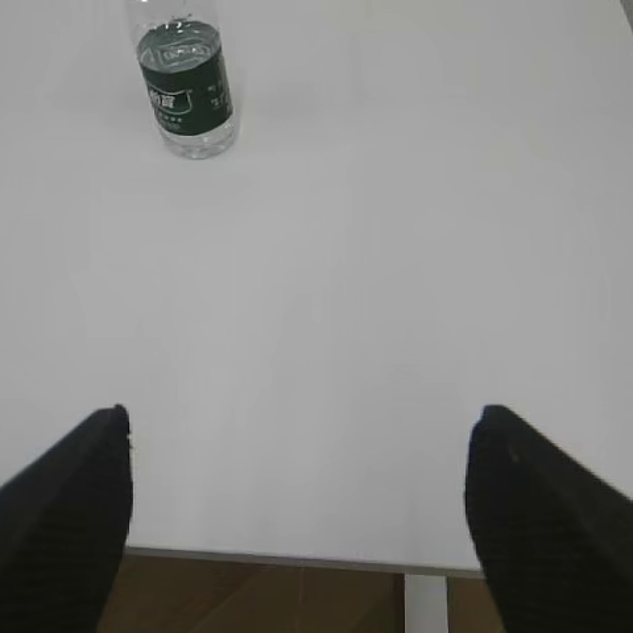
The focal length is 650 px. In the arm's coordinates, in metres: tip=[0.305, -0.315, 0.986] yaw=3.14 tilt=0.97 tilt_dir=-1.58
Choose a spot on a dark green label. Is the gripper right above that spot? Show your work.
Dark green label: pixel (190, 99)
Spot straight below the gripper: (282, 584)
Offset right in the picture ~ -0.062 m
Offset up in the picture ~ 0.309 m
Picture right, in the arm's axes = (cos(yaw), sin(yaw)) = (cos(3.14), sin(3.14)) = (-1.000, 0.002)
Picture up, in the arm's axes = (-sin(yaw), cos(yaw)) = (-0.002, -1.000)
Move = offset right * picture right + offset up * picture up = -0.062 * (-1.000, 0.002) + 0.309 * (-0.002, -1.000) = (0.061, -0.309) m
New position = tip + move = (0.305, -0.315) + (0.061, -0.309) = (0.366, -0.624) m
Distance to move = sqrt(0.061**2 + (-0.309)**2) = 0.315 m
Lined up (within 0.02 m)? 0.315 >= 0.02, so no
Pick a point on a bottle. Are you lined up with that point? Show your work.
Bottle: pixel (176, 38)
Spot straight below the gripper: (282, 584)
Offset right in the picture ~ -0.068 m
Offset up in the picture ~ 0.321 m
Picture right, in the arm's axes = (cos(yaw), sin(yaw)) = (cos(3.14), sin(3.14)) = (-1.000, 0.002)
Picture up, in the arm's axes = (-sin(yaw), cos(yaw)) = (-0.002, -1.000)
Move = offset right * picture right + offset up * picture up = -0.068 * (-1.000, 0.002) + 0.321 * (-0.002, -1.000) = (0.067, -0.321) m
New position = tip + move = (0.305, -0.315) + (0.067, -0.321) = (0.372, -0.636) m
Distance to move = sqrt(0.067**2 + (-0.321)**2) = 0.328 m
Lined up (within 0.02 m)? 0.328 >= 0.02, so no
